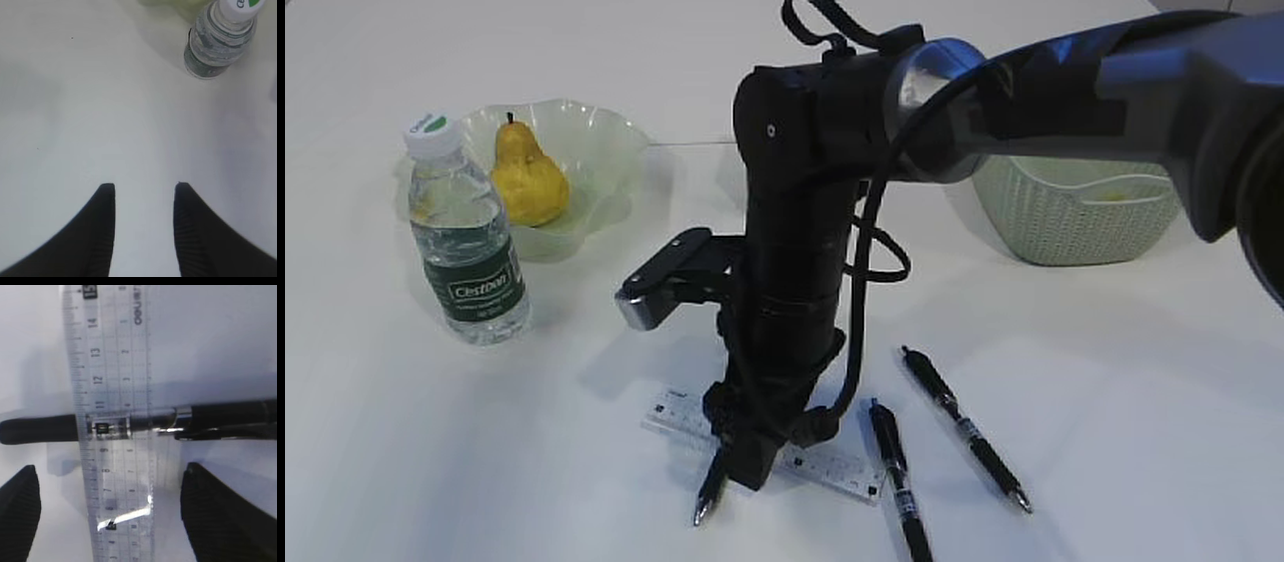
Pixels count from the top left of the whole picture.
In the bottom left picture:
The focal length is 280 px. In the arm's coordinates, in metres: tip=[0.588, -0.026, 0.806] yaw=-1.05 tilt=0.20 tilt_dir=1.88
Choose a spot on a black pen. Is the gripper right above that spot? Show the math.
Black pen: at (40, 429)
Spot straight below the gripper: (108, 472)
Error right in the image ≈ -0.029 m
Error up in the image ≈ 0.017 m
Image right, in the arm's axes = (cos(yaw), sin(yaw)) = (cos(-1.05), sin(-1.05)) = (0.498, -0.867)
Image up, in the arm's axes = (-sin(yaw), cos(yaw)) = (0.867, 0.498)
Move = error right × image right + error up × image up = -0.029 × (0.498, -0.867) + 0.017 × (0.867, 0.498) = (0.000, 0.034) m
New position = tip + move = (0.588, -0.026) + (0.000, 0.034) = (0.588, 0.008) m
Distance to move = √(0.000² + 0.034²) = 0.034 m
Lined up (within 0.02 m)? 0.034 ≥ 0.02, so no
